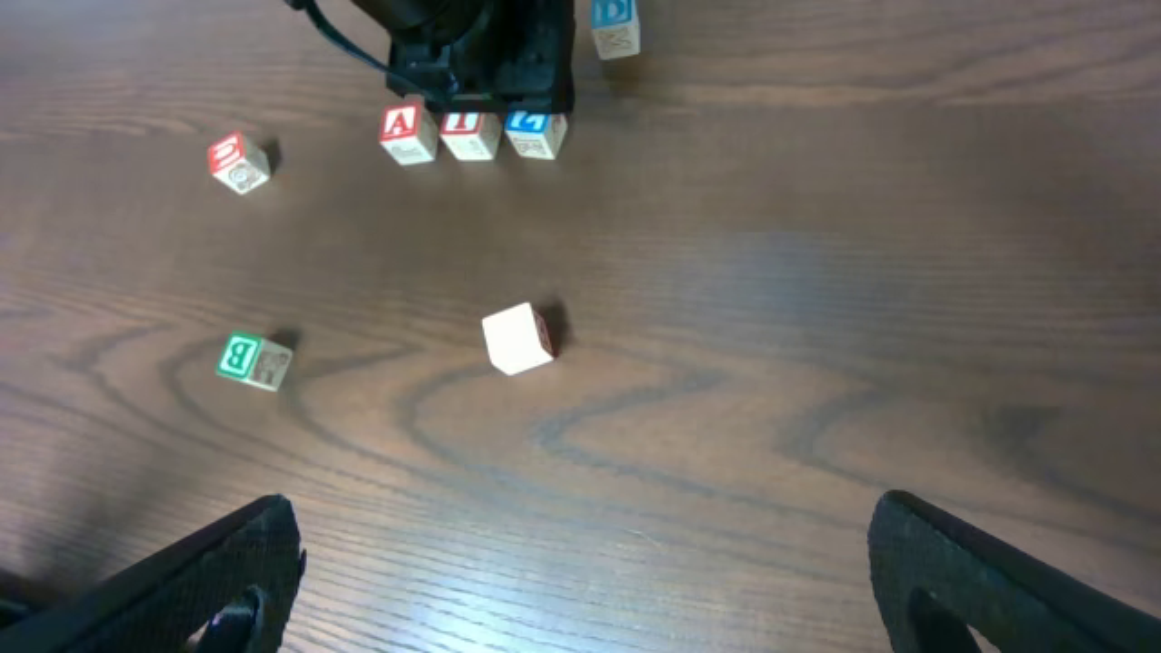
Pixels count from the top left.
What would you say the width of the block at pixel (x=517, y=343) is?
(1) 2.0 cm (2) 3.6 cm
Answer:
2
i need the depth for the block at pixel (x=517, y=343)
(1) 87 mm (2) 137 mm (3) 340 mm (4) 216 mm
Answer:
3
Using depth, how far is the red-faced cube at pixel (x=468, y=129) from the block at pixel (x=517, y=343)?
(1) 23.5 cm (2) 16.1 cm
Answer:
2
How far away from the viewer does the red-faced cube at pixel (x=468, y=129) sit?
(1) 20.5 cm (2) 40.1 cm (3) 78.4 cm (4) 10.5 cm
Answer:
2
